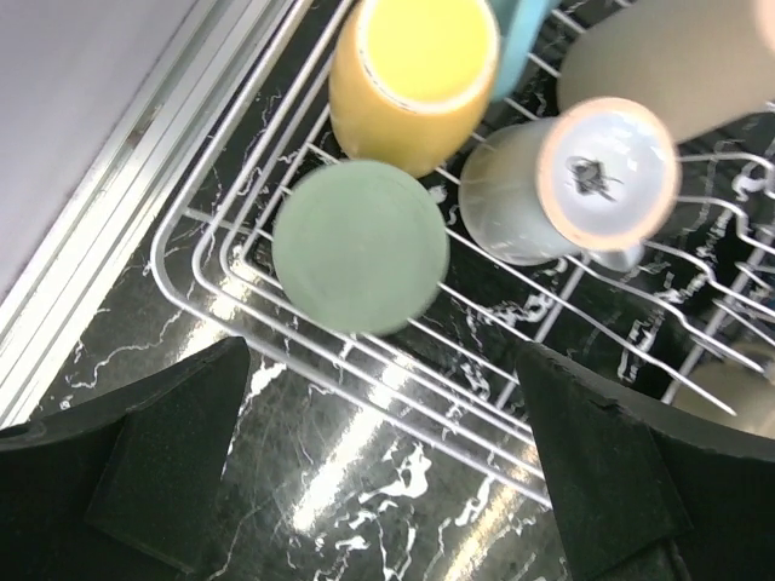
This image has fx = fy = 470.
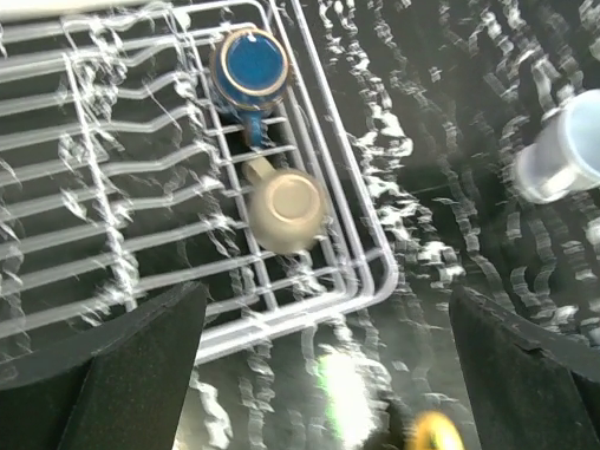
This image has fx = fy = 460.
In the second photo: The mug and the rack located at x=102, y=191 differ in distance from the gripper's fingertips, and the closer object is the mug.
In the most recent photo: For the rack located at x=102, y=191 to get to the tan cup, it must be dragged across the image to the right.
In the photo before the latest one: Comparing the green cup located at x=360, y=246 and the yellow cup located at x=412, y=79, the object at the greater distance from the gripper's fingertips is the yellow cup.
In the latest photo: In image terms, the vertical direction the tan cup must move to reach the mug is up.
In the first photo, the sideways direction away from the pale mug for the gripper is left.
